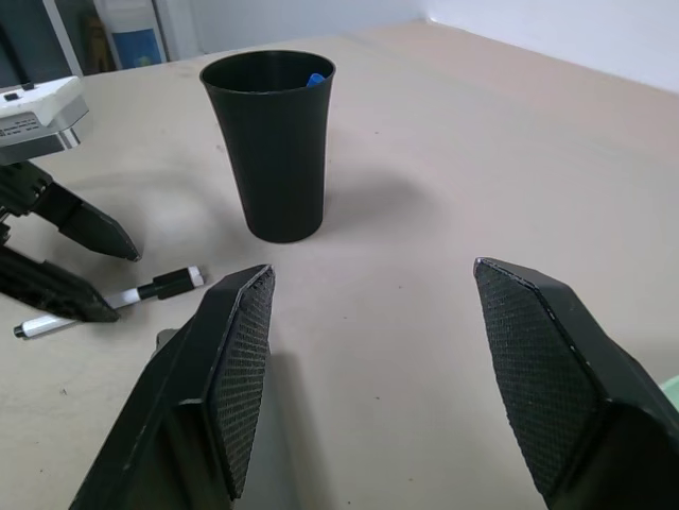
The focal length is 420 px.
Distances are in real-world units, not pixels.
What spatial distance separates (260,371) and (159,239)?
0.850 feet

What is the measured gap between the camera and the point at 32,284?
0.725ft

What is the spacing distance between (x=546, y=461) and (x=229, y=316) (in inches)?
2.30

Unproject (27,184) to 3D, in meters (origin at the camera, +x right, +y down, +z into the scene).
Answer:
(-0.169, -0.039, 0.231)

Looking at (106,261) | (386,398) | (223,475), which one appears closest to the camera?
(223,475)

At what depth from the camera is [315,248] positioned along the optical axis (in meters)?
0.302

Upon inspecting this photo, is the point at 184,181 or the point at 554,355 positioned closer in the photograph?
the point at 554,355

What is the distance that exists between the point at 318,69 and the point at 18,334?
248mm

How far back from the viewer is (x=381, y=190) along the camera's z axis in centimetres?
35.2

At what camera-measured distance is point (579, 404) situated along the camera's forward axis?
61 mm

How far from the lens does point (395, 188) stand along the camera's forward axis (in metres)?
0.354

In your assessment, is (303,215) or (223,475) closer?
(223,475)

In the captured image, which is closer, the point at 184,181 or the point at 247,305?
the point at 247,305

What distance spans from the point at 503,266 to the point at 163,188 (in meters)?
0.339

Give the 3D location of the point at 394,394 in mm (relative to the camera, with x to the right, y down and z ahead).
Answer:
(30, 69, 206)

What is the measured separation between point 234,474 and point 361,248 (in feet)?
0.776

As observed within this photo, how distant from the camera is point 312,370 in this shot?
0.221 metres

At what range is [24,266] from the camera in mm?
219

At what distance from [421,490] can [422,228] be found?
184 mm

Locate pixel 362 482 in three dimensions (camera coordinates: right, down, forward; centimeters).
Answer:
(1.2, 9.5, 17.5)

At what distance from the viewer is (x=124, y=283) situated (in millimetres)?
283

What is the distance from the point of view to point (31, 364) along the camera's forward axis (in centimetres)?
23.5

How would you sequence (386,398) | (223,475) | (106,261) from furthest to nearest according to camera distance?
(106,261)
(386,398)
(223,475)
